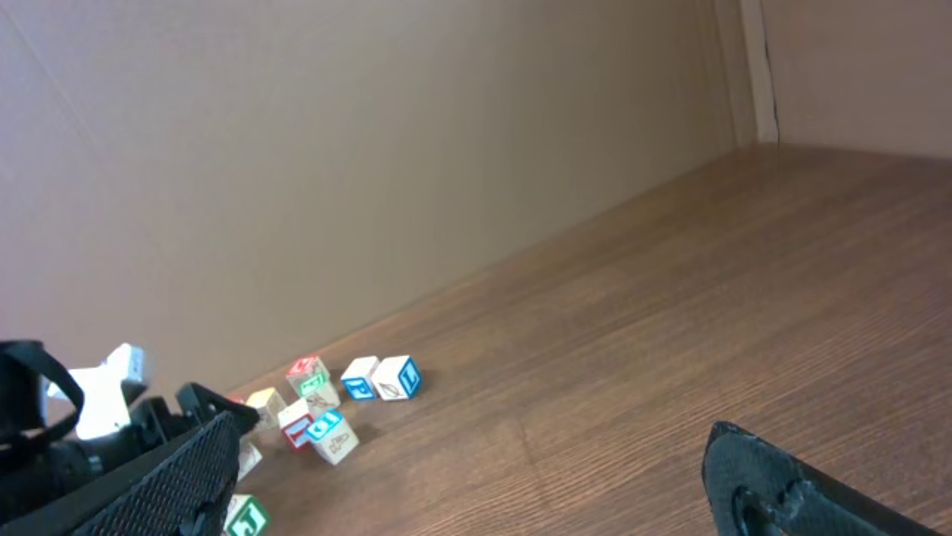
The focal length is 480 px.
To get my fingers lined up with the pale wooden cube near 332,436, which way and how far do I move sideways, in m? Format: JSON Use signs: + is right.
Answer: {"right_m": -0.120}
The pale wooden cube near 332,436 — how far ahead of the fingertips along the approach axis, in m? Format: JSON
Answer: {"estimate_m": 0.241}
